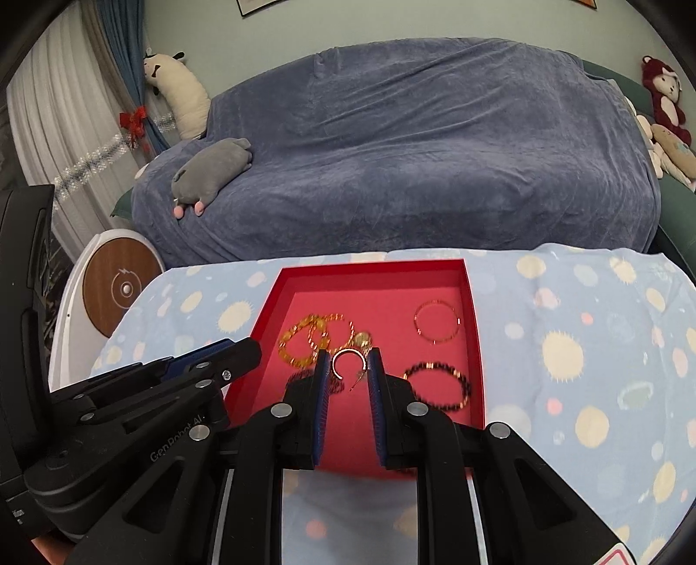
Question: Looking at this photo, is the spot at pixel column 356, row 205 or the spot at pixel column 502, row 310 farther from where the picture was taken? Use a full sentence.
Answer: Comparing how far the spot at pixel column 356, row 205 and the spot at pixel column 502, row 310 are from the camera, the farther is the spot at pixel column 356, row 205.

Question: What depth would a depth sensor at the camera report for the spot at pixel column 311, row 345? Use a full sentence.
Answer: The distance from the camera to the spot at pixel column 311, row 345 is 320 mm.

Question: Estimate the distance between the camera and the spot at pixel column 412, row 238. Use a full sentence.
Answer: The range from the camera to the spot at pixel column 412, row 238 is 810 mm.

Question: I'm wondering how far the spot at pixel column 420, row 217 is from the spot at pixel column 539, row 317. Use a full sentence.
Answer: The spot at pixel column 539, row 317 and the spot at pixel column 420, row 217 sit about 544 mm from each other.

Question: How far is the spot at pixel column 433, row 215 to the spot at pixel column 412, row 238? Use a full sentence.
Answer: The spot at pixel column 412, row 238 lies at a distance from the spot at pixel column 433, row 215 of about 105 mm.

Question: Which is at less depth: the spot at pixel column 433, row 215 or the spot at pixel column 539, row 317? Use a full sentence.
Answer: Checking the spot at pixel column 433, row 215 against the spot at pixel column 539, row 317, the one with less depth is the spot at pixel column 539, row 317.

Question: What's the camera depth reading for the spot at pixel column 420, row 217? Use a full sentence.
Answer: The camera is separated from the spot at pixel column 420, row 217 by 750 mm.

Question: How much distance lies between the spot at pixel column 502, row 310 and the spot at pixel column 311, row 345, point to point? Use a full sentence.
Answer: The actual distance between the spot at pixel column 502, row 310 and the spot at pixel column 311, row 345 is close to 239 mm.

